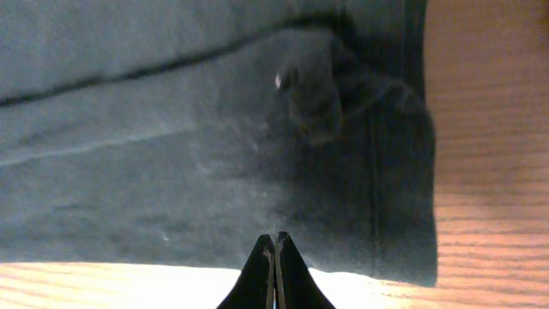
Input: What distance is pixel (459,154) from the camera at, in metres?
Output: 0.111 metres
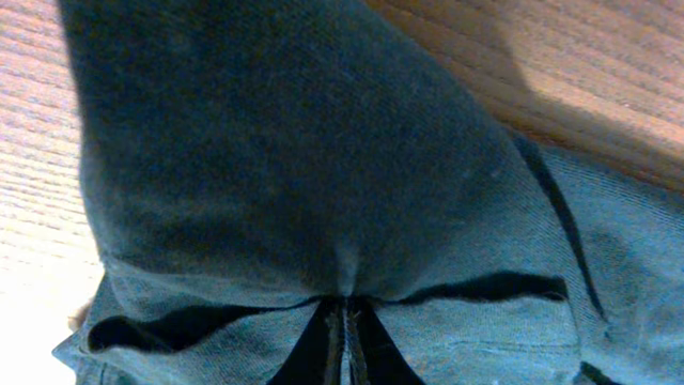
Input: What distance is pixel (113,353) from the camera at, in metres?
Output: 0.106 metres
